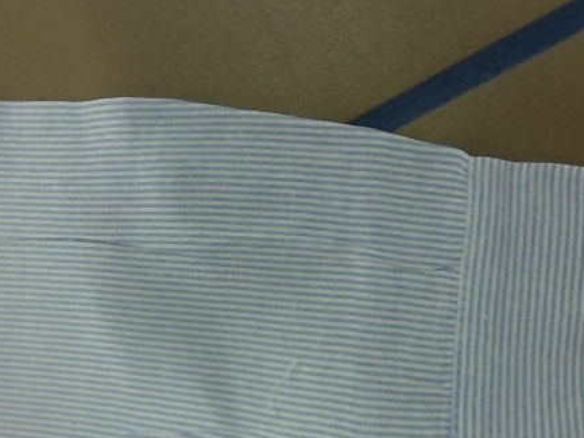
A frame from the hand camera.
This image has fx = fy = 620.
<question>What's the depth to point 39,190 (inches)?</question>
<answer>9.3 inches</answer>
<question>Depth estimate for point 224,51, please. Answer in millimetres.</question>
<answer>222 millimetres</answer>
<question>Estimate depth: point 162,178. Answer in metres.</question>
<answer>0.224 metres</answer>
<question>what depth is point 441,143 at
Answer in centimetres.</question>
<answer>20.1 centimetres</answer>
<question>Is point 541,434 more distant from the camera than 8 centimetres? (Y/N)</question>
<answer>Y</answer>
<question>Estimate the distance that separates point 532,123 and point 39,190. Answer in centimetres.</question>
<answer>17.5 centimetres</answer>
